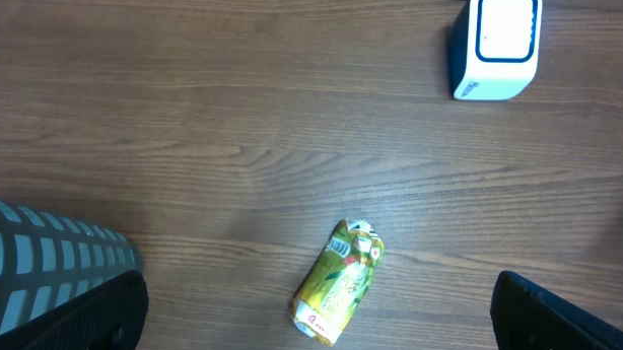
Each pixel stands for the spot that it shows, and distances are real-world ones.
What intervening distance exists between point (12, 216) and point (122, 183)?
0.205 metres

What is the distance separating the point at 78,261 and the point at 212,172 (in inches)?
7.33

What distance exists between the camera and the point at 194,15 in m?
0.483

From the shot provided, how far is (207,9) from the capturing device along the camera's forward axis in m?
0.485

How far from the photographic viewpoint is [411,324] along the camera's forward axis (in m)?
0.396

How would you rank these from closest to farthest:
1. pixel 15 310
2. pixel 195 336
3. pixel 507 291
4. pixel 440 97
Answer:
pixel 507 291 < pixel 15 310 < pixel 195 336 < pixel 440 97

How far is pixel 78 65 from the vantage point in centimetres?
46.6

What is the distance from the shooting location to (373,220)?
1.383 feet

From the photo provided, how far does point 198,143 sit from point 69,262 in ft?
0.704

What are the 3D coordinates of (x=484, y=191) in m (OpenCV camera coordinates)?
(0.228, 0.021, 0.430)

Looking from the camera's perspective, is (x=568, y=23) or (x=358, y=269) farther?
(x=568, y=23)

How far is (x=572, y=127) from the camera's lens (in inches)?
17.71

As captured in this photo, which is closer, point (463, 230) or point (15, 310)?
point (15, 310)

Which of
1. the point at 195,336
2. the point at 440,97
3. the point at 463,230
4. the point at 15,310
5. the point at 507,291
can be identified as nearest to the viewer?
the point at 507,291

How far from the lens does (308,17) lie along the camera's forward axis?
48.3 centimetres

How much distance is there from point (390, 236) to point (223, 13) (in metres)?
0.397

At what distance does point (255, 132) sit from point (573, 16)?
1.659ft

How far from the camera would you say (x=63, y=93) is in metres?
0.457

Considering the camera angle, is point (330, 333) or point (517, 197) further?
point (517, 197)

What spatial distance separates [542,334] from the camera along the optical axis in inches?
2.66

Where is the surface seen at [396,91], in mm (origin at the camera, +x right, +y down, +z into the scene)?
(119, -116, 459)

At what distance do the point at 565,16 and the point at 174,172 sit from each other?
61.3 centimetres

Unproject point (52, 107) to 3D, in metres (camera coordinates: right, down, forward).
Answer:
(-0.357, -0.094, 0.453)
